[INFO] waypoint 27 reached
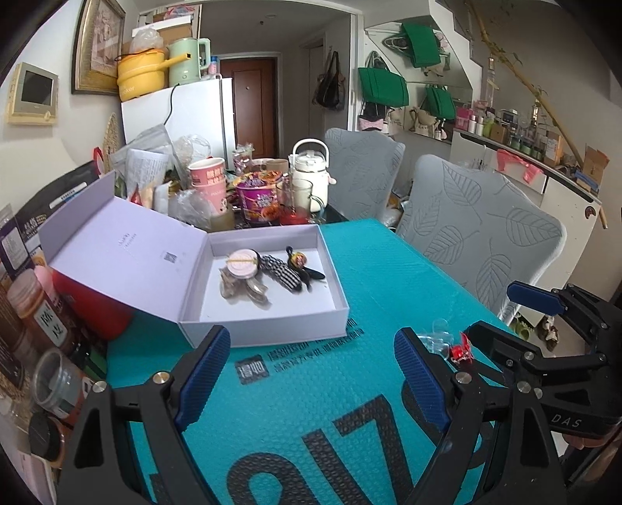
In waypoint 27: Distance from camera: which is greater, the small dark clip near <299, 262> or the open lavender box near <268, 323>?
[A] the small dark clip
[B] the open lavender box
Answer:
A
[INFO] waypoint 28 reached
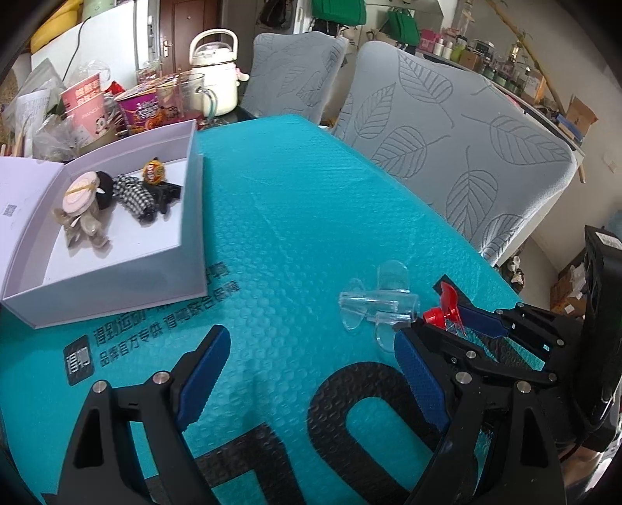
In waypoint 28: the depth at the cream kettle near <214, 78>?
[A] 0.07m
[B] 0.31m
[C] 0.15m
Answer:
B
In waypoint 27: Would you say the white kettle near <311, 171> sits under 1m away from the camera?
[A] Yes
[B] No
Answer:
A
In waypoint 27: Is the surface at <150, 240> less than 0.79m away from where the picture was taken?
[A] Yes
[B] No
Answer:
A
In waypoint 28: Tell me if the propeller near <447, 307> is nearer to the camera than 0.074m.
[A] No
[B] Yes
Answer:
A
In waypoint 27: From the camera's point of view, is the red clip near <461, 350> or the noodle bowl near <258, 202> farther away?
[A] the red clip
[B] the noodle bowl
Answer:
B
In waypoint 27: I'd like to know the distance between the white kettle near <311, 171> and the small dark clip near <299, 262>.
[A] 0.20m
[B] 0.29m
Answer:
B
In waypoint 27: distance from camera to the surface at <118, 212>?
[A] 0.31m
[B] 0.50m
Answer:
A
